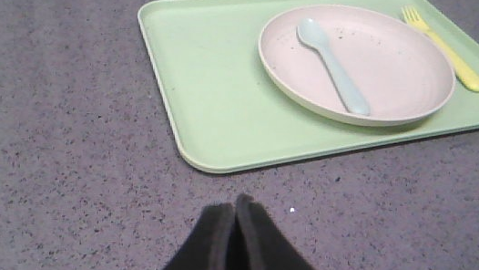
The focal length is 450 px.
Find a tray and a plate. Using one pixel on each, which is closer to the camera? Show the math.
Tray: at (233, 121), depth ≈ 40.8 cm
Plate: at (399, 69), depth ≈ 48.3 cm
Compare the depths: 40.8 < 48.3
Answer: tray
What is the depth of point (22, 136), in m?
0.37
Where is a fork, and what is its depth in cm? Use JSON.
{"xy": [465, 74], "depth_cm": 48.4}
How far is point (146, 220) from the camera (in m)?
0.33
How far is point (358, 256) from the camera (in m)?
0.32
